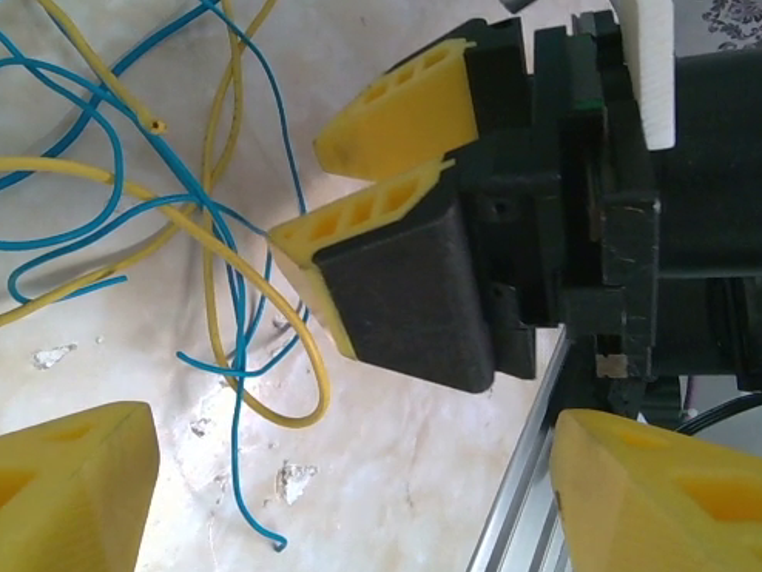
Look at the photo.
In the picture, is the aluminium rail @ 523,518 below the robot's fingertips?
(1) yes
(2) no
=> (1) yes
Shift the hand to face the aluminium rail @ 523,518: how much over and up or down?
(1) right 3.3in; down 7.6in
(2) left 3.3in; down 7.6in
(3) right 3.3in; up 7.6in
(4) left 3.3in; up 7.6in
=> (1) right 3.3in; down 7.6in
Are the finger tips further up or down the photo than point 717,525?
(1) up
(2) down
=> (1) up
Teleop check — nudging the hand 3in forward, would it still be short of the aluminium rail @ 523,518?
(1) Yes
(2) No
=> (1) Yes
